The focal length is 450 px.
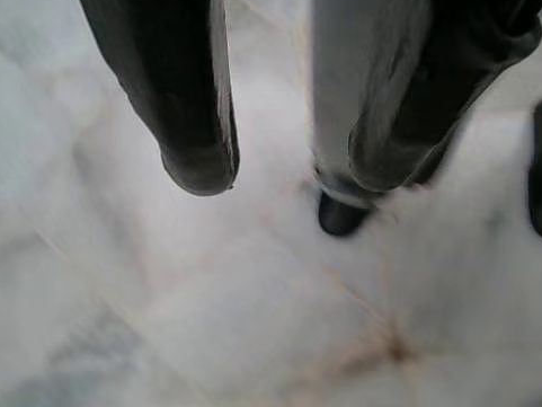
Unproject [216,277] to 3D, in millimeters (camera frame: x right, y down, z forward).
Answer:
(-72, 100, 603)

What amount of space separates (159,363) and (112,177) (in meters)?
0.27

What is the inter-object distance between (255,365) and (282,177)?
0.25 metres

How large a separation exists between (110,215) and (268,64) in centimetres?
30.5

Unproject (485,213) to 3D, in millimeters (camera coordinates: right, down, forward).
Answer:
(275, 13, 569)

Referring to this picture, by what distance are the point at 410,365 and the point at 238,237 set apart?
273 mm

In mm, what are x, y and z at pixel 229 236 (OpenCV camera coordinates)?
(-56, 44, 607)

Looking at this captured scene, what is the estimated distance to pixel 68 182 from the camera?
66.0 centimetres

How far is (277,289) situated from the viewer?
58.7 cm

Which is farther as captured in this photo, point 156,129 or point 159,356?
point 159,356

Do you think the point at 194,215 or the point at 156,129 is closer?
the point at 156,129

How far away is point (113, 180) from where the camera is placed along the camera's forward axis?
2.134 ft

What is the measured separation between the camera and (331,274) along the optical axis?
1.903 ft

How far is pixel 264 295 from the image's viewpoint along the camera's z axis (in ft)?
1.93

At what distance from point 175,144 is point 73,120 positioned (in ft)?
2.21

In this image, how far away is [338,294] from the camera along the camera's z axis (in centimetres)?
57.4

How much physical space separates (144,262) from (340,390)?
1.016ft

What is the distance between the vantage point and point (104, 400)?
1.940ft

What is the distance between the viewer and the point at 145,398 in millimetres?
584

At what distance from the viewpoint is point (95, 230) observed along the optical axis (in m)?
0.64
